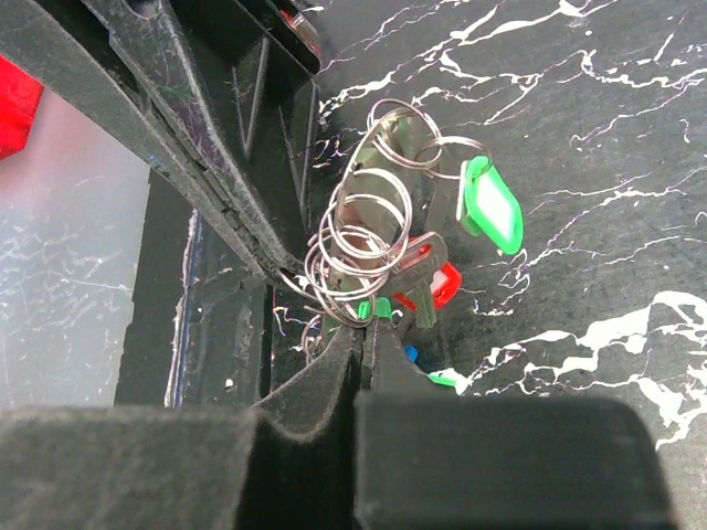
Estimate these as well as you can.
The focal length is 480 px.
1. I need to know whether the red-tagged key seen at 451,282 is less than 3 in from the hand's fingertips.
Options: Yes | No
Yes
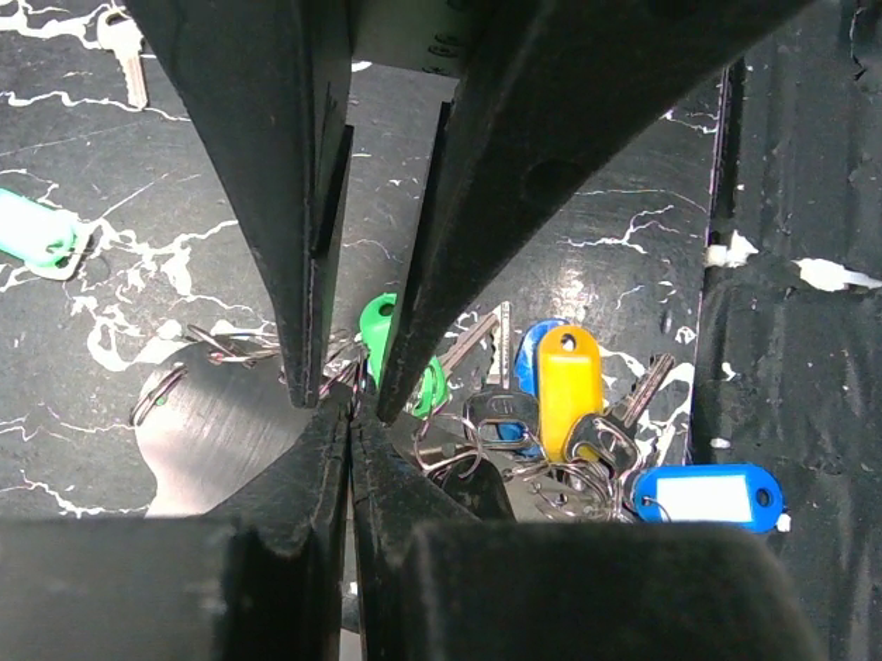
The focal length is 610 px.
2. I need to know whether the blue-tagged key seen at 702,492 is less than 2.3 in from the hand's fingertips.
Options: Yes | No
No
